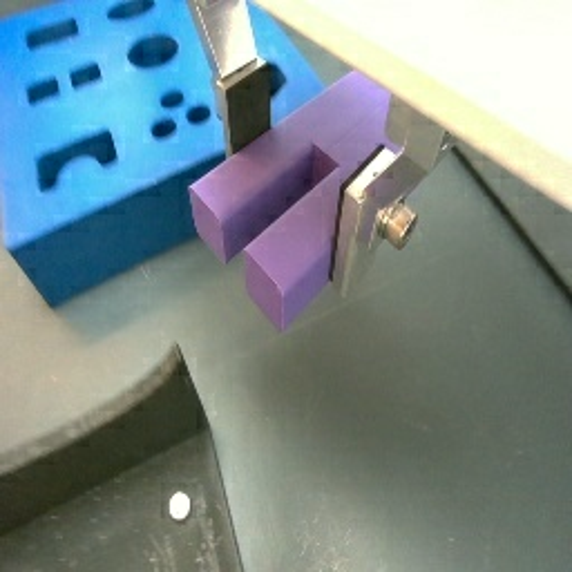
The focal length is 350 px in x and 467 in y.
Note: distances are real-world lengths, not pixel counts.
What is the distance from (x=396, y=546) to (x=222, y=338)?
134 mm

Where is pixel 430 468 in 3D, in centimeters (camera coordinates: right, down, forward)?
(8.5, 7.7, 19.5)

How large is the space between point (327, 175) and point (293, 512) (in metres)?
0.133

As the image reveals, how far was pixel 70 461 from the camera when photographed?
157 mm

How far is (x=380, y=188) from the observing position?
0.103 m

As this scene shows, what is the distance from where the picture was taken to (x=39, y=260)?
0.708ft

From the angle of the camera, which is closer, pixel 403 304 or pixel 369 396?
pixel 369 396

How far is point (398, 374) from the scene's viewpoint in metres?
0.219

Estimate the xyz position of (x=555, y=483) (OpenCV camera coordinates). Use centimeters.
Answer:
(15.2, 8.2, 19.1)

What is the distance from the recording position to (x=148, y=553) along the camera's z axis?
0.565 ft

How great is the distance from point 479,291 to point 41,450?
10.47 inches

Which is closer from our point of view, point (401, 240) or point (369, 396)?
point (401, 240)

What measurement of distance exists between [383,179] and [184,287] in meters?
0.178

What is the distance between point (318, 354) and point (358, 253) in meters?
0.118

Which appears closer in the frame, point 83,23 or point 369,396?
point 369,396

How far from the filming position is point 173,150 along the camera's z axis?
236 millimetres

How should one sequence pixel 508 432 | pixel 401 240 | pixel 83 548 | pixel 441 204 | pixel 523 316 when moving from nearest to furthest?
pixel 401 240, pixel 83 548, pixel 508 432, pixel 523 316, pixel 441 204

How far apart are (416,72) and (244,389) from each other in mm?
178

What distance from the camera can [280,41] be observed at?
296 millimetres

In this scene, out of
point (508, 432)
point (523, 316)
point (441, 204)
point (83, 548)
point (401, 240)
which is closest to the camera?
point (401, 240)

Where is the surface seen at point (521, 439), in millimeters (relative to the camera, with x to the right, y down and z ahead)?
(141, 67, 201)

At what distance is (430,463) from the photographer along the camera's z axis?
19.6 centimetres

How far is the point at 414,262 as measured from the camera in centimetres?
25.7
